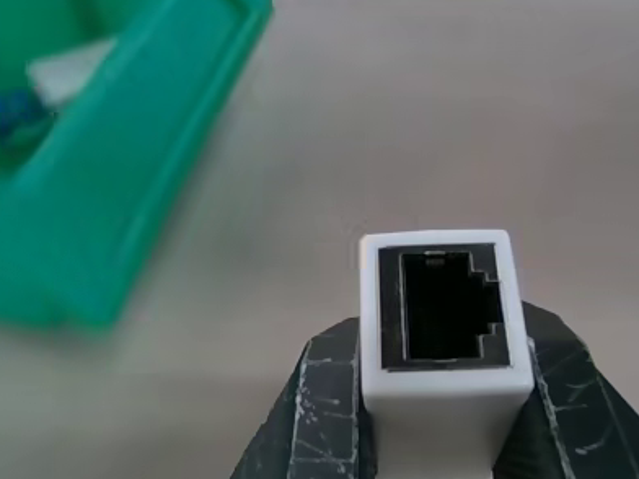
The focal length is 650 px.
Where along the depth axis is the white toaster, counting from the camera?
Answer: Not in the image.
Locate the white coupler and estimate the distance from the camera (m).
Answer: (436, 344), 0.082 m
